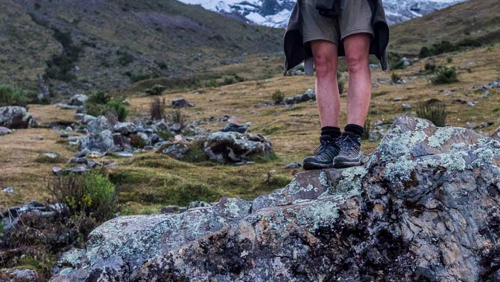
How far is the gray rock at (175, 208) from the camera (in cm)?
626.2
